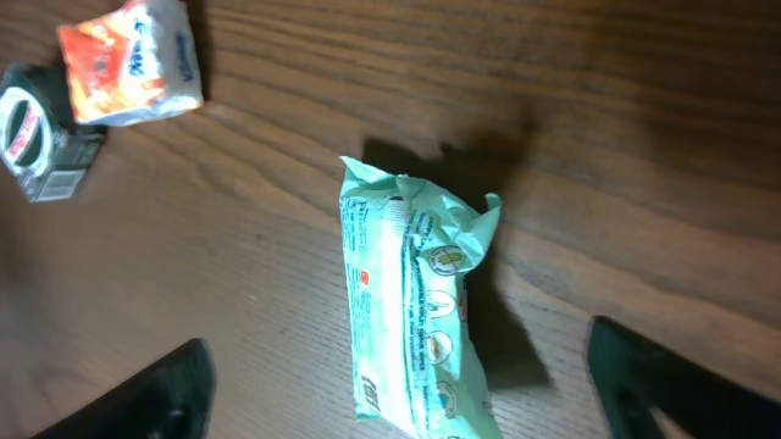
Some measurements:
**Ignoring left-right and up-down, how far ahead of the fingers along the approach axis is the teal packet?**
Approx. 48 mm.

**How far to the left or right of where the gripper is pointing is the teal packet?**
Right 10 mm.

